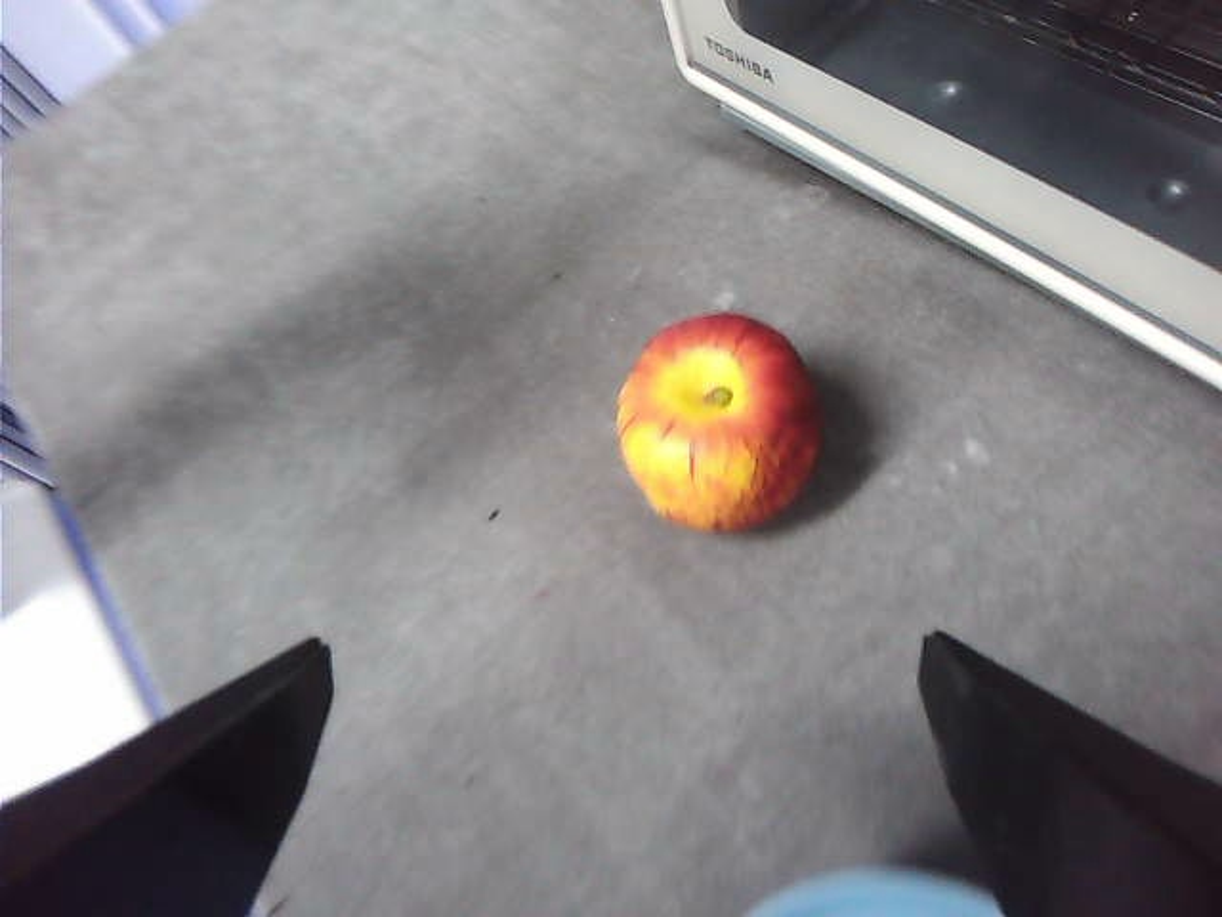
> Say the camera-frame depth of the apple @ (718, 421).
28.0 cm
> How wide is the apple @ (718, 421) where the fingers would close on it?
6.8 cm
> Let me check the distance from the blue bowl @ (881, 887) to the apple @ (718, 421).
13.9 cm
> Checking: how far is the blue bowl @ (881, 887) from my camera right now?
21.3 cm
